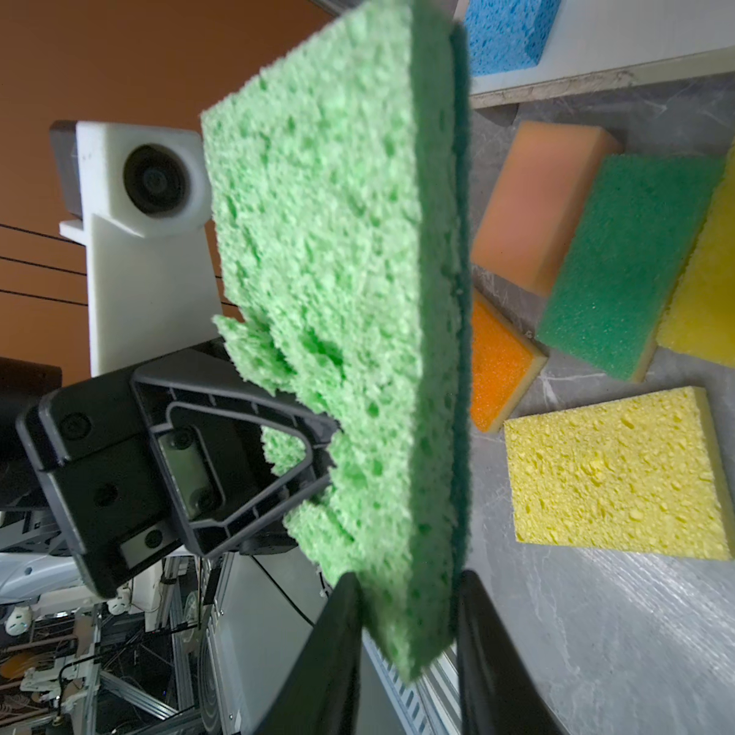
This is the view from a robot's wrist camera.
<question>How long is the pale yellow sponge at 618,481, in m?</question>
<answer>0.120m</answer>
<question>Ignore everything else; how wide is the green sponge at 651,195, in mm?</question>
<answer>65mm</answer>
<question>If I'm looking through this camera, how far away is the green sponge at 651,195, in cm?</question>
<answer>22.9cm</answer>
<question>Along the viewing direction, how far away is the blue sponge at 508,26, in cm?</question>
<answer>25.3cm</answer>
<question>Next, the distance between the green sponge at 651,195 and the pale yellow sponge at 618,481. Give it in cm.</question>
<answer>15.0cm</answer>
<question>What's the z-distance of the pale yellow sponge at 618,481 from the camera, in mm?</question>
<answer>229mm</answer>
